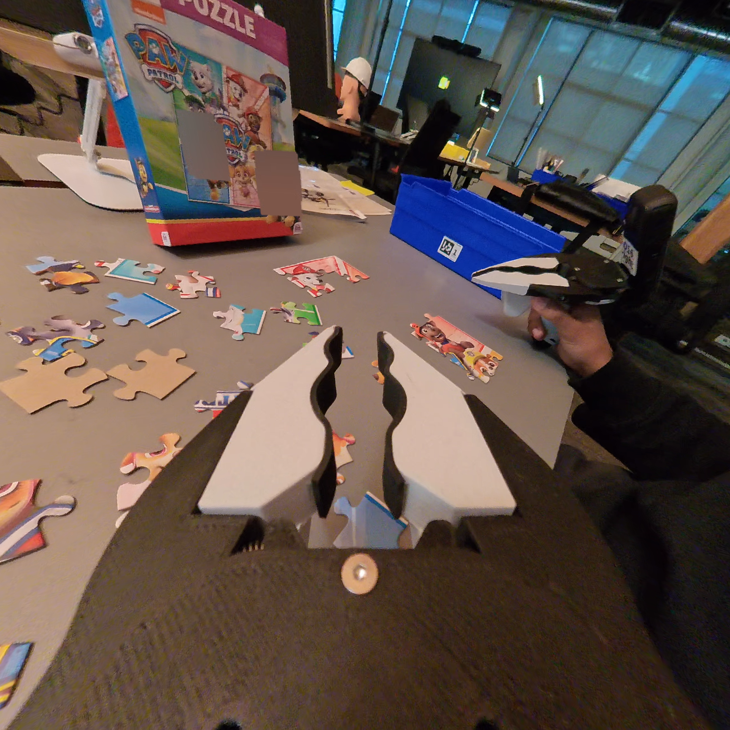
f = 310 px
From the viewpoint, the spot at pixel [540, 451] is farther than the spot at pixel [187, 464] by approximately 203 mm.
The spot at pixel [464, 593] and the spot at pixel [686, 441] differ in depth, and the closer of them is the spot at pixel [464, 593].
When the spot at pixel [626, 443] and the spot at pixel [96, 465] are compared by camera distance, the farther is the spot at pixel [626, 443].
Measured from the camera, the spot at pixel [478, 490] is 67 mm away.
